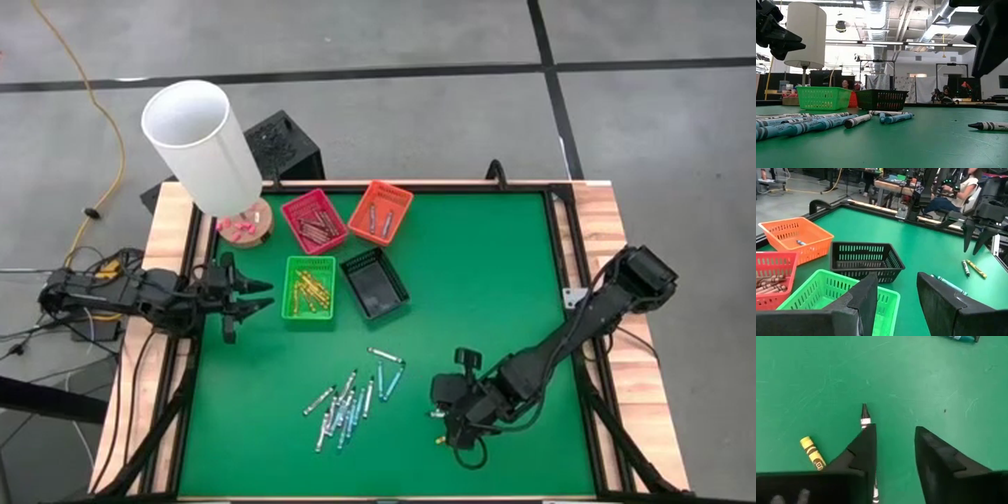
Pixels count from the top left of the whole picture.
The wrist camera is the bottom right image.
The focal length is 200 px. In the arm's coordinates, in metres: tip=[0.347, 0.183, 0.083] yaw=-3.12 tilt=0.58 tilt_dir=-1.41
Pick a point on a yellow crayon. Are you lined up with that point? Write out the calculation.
Yellow crayon: pixel (811, 453)
Going straight down, the gripper lands at: (897, 437)
Offset right in the image: about -0.073 m
Offset up in the image: about -0.013 m
Image right, in the arm's axes = (cos(yaw), sin(yaw)) = (cos(-3.12), sin(-3.12)) = (-1.000, -0.022)
Image up, in the arm's axes = (-sin(yaw), cos(yaw)) = (0.022, -1.000)
Move = offset right * image right + offset up * image up = -0.073 * (-1.000, -0.022) + (-0.013) * (0.022, -1.000) = (0.073, 0.015) m
New position = tip + move = (0.347, 0.183) + (0.073, 0.015) = (0.420, 0.198) m
Length of the move = sqrt(0.073^2 + 0.015^2) = 0.075 m
Lined up (within 0.02 m)? 0.075 >= 0.02, so no
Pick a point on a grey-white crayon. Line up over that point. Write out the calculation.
Grey-white crayon: pixel (865, 416)
Going straight down, the gripper lands at: (897, 437)
Offset right in the image: about -0.028 m
Offset up in the image: about 0.019 m
Image right, in the arm's axes = (cos(yaw), sin(yaw)) = (cos(-3.12), sin(-3.12)) = (-1.000, -0.022)
Image up, in the arm's axes = (-sin(yaw), cos(yaw)) = (0.022, -1.000)
Move = offset right * image right + offset up * image up = -0.028 * (-1.000, -0.022) + 0.019 * (0.022, -1.000) = (0.028, -0.018) m
New position = tip + move = (0.347, 0.183) + (0.028, -0.018) = (0.375, 0.165) m
Length of the move = sqrt(0.028^2 + (-0.018)^2) = 0.033 m
Lined up already (within 0.02 m)? 0.033 >= 0.02, so no
